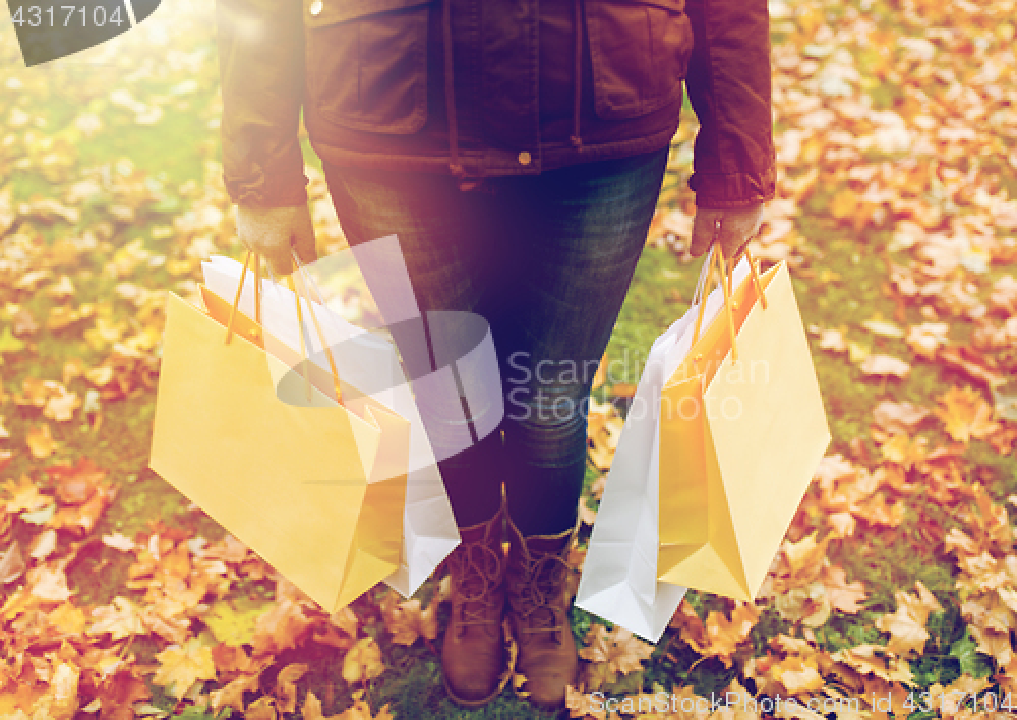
what depth is the brown leather boot @ <476, 617> at
Use millimeters. Roughly is fine. Tell me briefly. -> The distance from the camera to the brown leather boot @ <476, 617> is 1062 millimeters.
From this vantage point, how far off is the shopping bag @ <641, 495>, in millimeters? Roughly is fine. Tell me briefly. -> From the lens, the shopping bag @ <641, 495> is about 835 millimeters away.
What's the camera's distance to the blue jeans @ <525, 304>, in millimeters? Roughly is fine. Tell me briefly. -> Along the camera's viewing axis, the blue jeans @ <525, 304> is 813 millimeters out.
